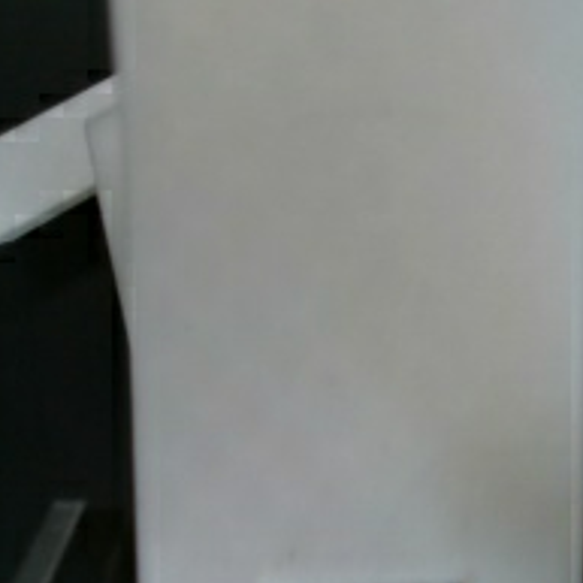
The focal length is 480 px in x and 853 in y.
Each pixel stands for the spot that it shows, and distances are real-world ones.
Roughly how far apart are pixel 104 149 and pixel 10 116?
160 mm

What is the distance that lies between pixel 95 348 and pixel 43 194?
0.164ft

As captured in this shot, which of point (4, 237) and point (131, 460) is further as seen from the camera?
point (131, 460)

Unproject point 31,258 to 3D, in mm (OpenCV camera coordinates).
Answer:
(-115, -8, 217)

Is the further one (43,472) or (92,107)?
(43,472)

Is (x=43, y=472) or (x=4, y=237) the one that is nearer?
(x=4, y=237)

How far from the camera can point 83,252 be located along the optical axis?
21.9 cm

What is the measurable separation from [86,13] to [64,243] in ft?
0.189

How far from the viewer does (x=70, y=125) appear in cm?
18.6

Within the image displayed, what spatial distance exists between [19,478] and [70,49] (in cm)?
11.1

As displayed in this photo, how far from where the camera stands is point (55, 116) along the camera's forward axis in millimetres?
186

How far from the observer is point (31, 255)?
0.217m

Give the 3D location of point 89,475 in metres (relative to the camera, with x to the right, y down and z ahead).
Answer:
(-0.093, 0.048, 0.226)

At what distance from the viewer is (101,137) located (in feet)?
0.272

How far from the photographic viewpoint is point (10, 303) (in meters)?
0.218

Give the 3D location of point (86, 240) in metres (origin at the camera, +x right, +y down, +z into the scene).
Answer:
(-0.092, -0.013, 0.219)

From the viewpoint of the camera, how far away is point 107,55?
8.43 inches

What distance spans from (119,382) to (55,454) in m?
0.033

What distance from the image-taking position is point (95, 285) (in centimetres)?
22.0

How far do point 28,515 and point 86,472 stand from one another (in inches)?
1.08

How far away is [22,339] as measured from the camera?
0.219 m
